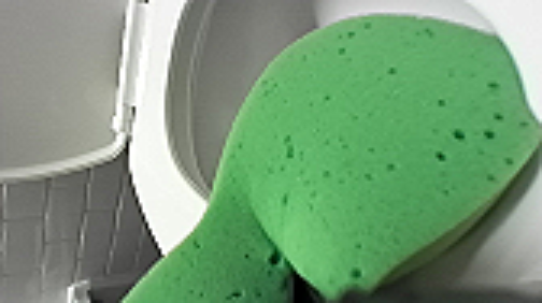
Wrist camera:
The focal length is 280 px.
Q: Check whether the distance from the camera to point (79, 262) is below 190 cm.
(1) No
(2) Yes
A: (2)
